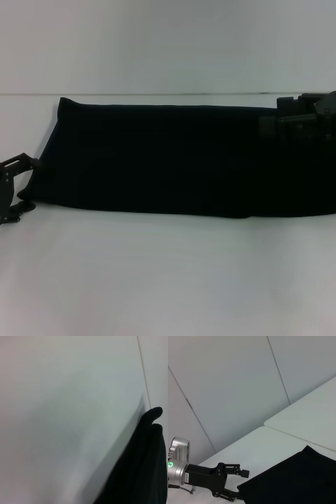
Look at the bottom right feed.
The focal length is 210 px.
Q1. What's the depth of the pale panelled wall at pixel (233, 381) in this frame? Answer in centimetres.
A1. ~84.3 centimetres.

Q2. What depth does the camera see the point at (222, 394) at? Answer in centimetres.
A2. ~83.7 centimetres.

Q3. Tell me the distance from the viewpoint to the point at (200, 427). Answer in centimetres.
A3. ~83.2 centimetres.

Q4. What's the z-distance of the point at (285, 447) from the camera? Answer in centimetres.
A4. ~65.5 centimetres.

